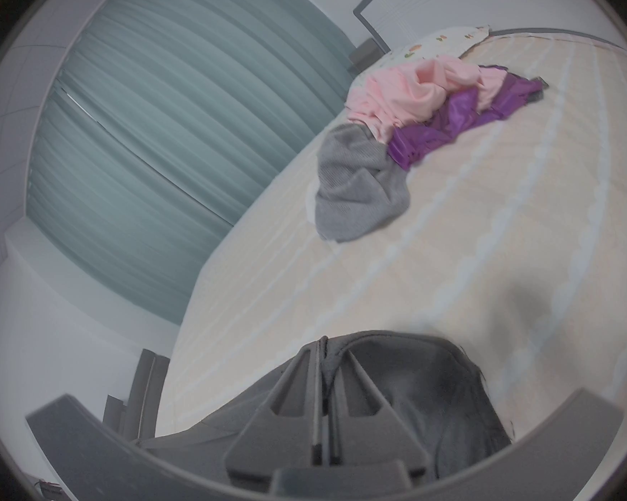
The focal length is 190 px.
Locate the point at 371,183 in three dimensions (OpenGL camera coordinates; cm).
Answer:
(6.9, 8.1, -21.1)

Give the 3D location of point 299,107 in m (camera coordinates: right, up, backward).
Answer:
(-0.106, 1.018, -1.121)

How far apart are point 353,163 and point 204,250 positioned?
5.561 ft

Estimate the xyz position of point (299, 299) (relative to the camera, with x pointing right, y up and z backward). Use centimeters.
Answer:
(-2.1, -7.0, -26.2)

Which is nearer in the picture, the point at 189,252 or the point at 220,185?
the point at 220,185

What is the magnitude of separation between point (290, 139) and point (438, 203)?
4.398 feet

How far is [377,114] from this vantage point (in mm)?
216

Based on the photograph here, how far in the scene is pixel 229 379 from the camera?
272 mm

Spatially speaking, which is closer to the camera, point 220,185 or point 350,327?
point 350,327

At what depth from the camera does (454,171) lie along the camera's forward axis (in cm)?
18.0

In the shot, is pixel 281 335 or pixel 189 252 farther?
pixel 189 252

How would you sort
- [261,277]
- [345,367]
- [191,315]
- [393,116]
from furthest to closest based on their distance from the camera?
[191,315] > [261,277] > [393,116] > [345,367]

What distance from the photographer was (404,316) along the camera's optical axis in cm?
14.5

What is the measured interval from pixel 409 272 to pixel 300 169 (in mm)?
664

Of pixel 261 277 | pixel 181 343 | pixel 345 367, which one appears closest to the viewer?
pixel 345 367

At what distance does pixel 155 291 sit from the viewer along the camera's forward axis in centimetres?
166.4

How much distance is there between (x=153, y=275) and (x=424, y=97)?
7.596 feet

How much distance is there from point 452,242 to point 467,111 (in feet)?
0.700

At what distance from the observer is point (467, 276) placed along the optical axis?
121 mm

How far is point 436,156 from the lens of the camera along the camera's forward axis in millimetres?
213

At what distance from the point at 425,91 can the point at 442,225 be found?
173mm

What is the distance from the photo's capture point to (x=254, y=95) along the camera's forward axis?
3.321 feet

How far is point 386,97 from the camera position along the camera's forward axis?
191 mm
